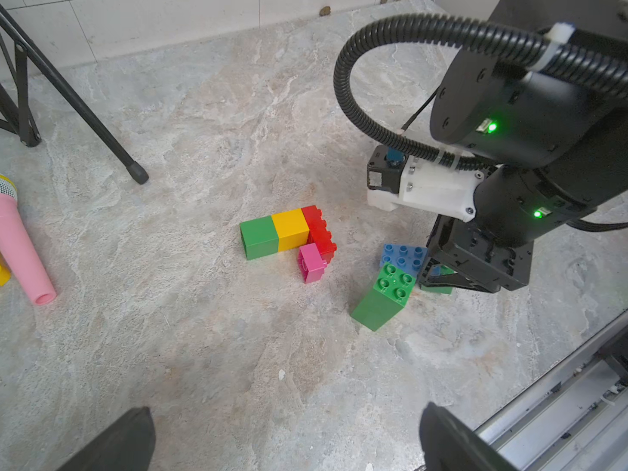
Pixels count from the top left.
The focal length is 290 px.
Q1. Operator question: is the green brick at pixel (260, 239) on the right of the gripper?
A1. no

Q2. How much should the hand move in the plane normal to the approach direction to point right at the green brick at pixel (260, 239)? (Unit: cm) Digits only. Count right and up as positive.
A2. (-3.0, -4.4)

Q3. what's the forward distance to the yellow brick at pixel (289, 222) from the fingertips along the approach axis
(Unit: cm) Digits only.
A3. 25.2

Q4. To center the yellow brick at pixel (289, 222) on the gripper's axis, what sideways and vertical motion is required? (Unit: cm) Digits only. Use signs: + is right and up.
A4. (0.2, -3.2)

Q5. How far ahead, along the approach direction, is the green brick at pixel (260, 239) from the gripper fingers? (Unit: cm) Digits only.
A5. 23.2

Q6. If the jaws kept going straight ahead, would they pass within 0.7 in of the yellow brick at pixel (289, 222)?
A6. no

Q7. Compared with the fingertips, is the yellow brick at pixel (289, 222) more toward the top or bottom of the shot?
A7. top

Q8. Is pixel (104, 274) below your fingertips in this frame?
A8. no

